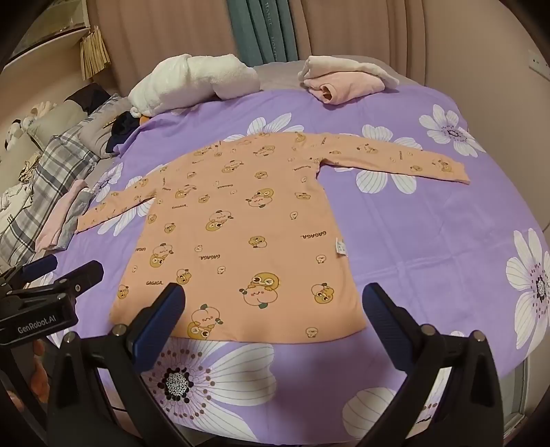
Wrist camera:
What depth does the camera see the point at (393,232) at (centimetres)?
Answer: About 27.1 cm from the camera.
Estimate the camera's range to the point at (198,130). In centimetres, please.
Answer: Depth: 59.7 cm.
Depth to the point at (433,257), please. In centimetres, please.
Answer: It's 23.2 cm away.
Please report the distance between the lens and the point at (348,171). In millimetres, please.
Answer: Roughly 370 mm.
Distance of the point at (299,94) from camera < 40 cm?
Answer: no
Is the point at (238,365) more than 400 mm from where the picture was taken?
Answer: no
